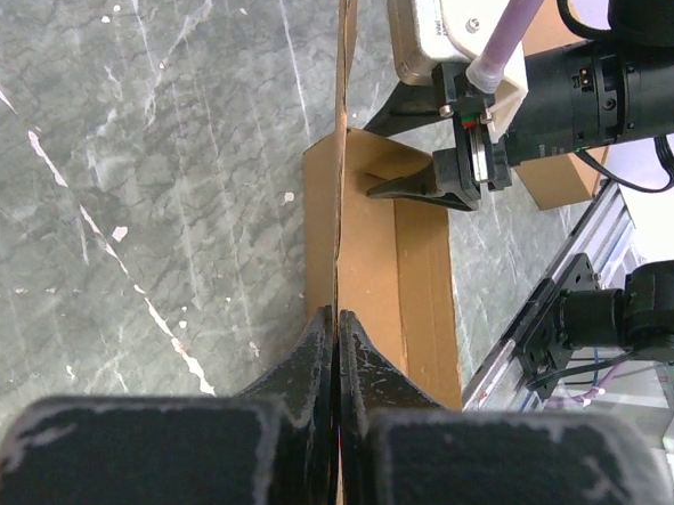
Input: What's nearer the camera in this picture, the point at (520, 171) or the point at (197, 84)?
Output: point at (197, 84)
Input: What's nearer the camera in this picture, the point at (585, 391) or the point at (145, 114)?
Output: point at (145, 114)
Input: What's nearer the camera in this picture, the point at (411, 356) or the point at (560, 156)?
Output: point at (411, 356)
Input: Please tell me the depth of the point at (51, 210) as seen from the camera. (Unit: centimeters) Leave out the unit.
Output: 22.2
